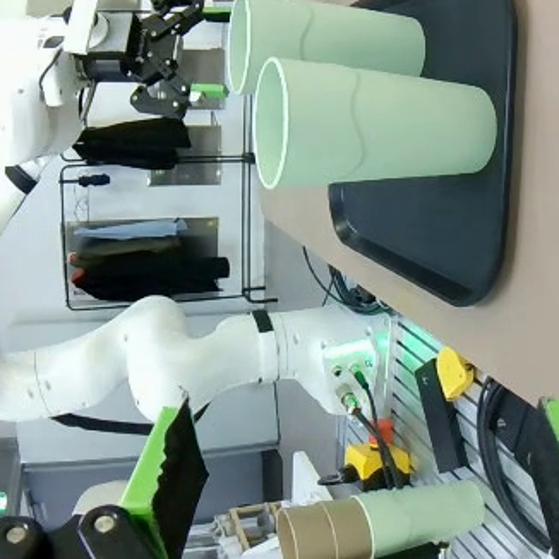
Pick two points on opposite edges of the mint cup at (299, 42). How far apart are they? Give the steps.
Real span ≈ 17.0 cm
Opposite edges: (228, 42), (424, 42)
Span in the image = 424 − 228 = 196 px
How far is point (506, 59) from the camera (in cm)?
40.2
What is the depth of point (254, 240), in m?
4.251
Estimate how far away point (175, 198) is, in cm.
401.9
